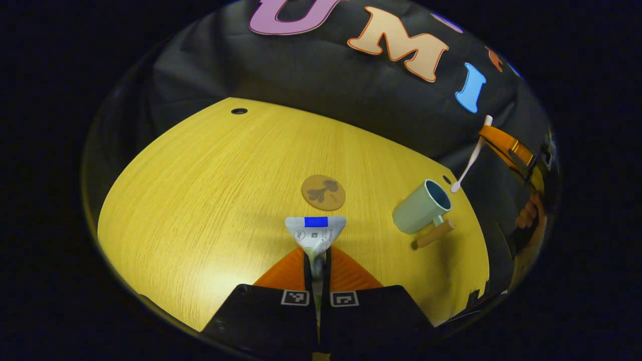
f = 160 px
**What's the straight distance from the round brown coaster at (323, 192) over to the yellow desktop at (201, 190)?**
198mm.

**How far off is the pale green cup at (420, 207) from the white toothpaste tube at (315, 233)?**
188mm.

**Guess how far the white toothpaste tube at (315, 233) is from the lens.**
123mm.

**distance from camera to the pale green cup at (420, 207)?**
219mm.

